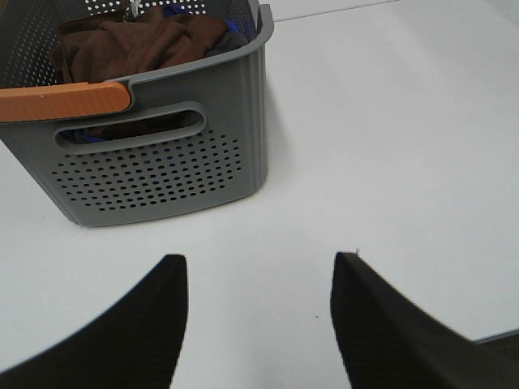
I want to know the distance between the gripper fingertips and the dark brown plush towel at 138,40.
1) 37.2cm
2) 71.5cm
1
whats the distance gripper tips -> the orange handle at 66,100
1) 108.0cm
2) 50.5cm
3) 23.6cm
3
